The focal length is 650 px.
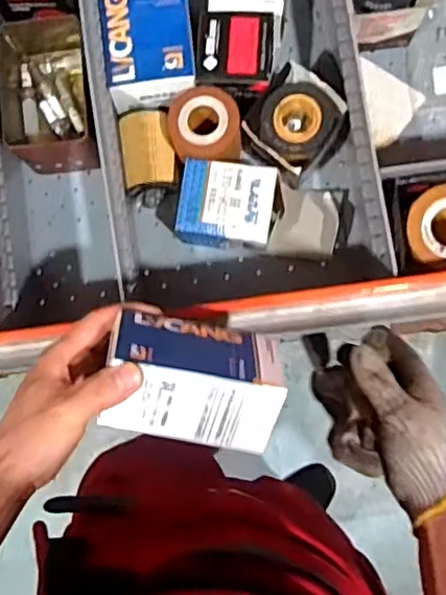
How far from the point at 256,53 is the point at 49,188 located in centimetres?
26.8

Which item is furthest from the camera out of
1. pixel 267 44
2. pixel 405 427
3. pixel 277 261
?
pixel 277 261

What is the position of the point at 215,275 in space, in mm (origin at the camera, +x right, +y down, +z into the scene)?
(-9, -24, 699)

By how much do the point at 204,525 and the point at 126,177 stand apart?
14.03 inches

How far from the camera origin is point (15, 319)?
68.8 cm

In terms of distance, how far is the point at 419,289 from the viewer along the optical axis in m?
0.59

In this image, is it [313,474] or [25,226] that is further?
[313,474]

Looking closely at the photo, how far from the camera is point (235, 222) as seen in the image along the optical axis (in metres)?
0.63

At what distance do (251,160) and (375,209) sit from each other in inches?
6.49

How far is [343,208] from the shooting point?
68.6cm

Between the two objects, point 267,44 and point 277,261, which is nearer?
point 267,44

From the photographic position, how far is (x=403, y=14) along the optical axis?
0.65m

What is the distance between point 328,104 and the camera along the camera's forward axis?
2.092ft

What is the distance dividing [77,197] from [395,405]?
0.40m

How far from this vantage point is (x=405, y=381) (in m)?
0.60

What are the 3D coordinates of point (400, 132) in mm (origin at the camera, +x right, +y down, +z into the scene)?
(187, -175, 701)

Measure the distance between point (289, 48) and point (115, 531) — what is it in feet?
1.74

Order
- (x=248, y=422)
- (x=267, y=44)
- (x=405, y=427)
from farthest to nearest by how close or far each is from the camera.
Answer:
(x=267, y=44)
(x=405, y=427)
(x=248, y=422)

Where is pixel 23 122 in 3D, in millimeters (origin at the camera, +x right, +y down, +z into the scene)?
(-220, -192, 694)

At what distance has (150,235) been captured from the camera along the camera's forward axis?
703 mm

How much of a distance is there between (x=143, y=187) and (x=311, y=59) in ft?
0.78

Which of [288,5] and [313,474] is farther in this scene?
[313,474]

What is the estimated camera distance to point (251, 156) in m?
0.70
